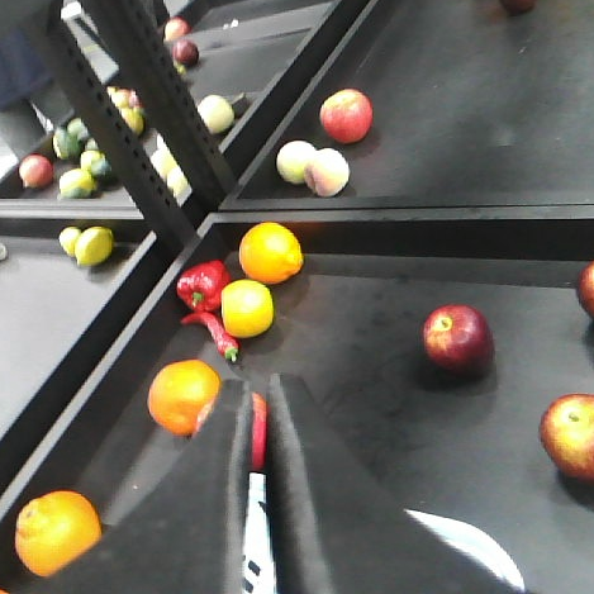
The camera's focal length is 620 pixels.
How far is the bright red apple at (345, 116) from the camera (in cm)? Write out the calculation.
Physical span ~ 9.9 cm
Opposite edges: (328, 134), (367, 96)
Span in the image = sqrt((367 - 328)**2 + (134 - 96)**2) = 54 px
Depth = focal length * physical span / span in the image = 620 * 9.9 / 54 = 113.7 cm
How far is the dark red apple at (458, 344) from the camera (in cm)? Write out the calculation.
Physical span ~ 7.7 cm
Opposite edges: (458, 304), (458, 374)
Span in the image = 374 - 304 = 70 px
Depth = focal length * physical span / span in the image = 620 * 7.7 / 70 = 68.2 cm
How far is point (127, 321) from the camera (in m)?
1.06
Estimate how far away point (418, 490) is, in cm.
65.4
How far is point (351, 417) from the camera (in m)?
0.75
